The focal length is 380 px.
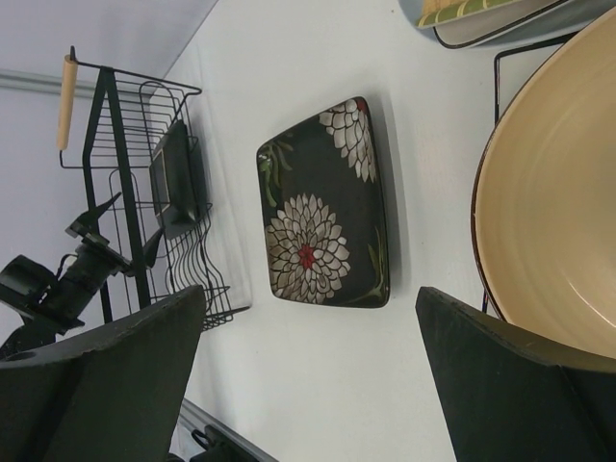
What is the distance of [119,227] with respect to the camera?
862 millimetres

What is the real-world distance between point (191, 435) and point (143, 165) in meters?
0.624

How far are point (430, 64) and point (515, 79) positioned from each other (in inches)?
3.71

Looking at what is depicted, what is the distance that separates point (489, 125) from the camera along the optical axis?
10.43 inches

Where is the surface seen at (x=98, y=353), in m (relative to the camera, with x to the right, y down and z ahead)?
(-0.045, 0.026, 0.079)

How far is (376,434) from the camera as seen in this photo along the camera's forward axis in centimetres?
37.8

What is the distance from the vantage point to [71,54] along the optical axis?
1.803 ft

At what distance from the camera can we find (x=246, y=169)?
54.6 cm

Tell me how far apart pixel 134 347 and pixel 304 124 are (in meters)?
0.340

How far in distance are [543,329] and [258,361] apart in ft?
1.435

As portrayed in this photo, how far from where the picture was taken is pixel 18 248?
74.9cm

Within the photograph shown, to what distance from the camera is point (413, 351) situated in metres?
0.334

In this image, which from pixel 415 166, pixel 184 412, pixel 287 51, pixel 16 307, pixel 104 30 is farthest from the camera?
pixel 184 412

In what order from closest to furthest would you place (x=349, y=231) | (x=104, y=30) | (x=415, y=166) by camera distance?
(x=415, y=166) → (x=349, y=231) → (x=104, y=30)

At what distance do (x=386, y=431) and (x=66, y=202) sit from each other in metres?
0.789

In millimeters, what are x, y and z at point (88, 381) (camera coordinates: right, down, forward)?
(-46, 30, 76)

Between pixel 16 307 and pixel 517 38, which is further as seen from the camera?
pixel 16 307

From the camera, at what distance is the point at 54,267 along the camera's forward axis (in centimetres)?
78.2

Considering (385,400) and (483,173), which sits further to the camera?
(385,400)

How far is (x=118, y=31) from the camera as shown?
662mm

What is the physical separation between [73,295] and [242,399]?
1.027 feet

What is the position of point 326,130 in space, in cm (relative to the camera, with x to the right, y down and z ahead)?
(1.4, -10.3, 37.7)

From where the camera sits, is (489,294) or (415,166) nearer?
(489,294)
